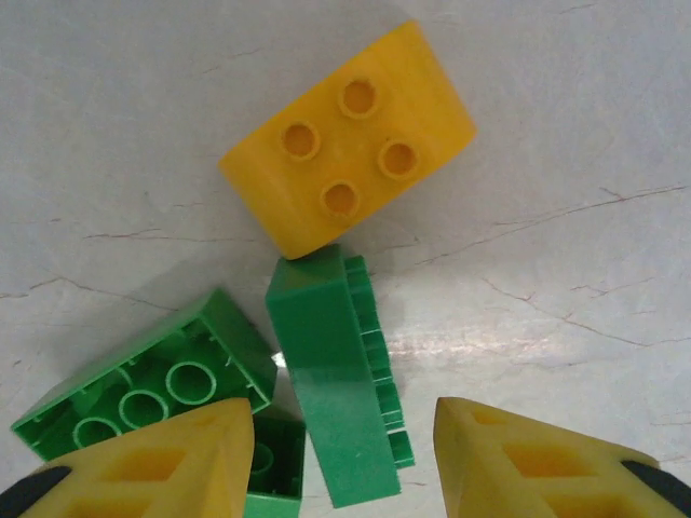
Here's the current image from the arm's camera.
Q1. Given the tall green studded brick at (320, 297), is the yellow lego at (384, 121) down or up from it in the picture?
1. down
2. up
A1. 2.

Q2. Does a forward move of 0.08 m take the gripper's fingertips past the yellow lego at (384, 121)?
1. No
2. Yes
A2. 2.

